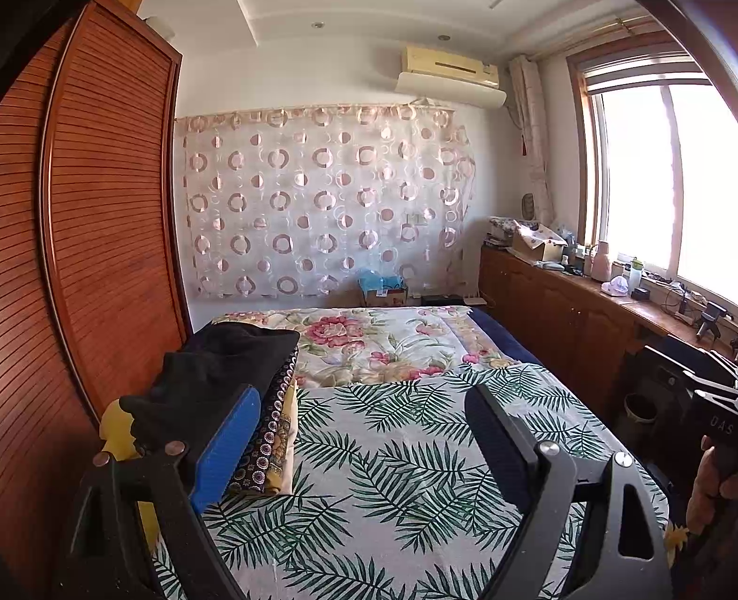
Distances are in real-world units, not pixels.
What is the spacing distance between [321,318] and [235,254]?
0.976 metres

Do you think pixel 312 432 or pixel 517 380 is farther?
pixel 517 380

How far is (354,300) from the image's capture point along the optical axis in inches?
84.94

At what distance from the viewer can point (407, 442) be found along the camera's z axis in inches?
14.66

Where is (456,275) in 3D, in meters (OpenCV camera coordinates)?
(0.673, -0.194, 2.184)

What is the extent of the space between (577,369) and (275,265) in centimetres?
202.2

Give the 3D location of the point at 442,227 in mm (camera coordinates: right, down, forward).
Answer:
(536, -533, 2056)

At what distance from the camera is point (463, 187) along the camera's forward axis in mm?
1983

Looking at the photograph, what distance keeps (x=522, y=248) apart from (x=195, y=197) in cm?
226.3

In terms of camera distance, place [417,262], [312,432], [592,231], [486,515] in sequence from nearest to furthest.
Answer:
[486,515]
[312,432]
[592,231]
[417,262]

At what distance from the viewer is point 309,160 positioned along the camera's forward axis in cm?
179.8

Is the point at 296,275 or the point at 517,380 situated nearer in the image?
the point at 517,380

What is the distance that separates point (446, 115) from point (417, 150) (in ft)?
1.273

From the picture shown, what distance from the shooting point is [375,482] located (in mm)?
309

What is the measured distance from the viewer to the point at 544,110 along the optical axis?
1.514 m

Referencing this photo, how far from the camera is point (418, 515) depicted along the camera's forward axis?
0.855ft

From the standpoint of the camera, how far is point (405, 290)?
6.490 feet

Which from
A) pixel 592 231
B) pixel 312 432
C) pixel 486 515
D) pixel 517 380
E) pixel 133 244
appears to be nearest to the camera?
pixel 486 515

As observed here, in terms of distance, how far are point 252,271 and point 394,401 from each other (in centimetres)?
179.9

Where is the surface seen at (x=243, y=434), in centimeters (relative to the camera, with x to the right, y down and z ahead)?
(-4.4, 4.7, 8.9)

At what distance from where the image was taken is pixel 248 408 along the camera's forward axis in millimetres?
96

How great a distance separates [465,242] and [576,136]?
120.5cm

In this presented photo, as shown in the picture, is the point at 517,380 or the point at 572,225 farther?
the point at 572,225
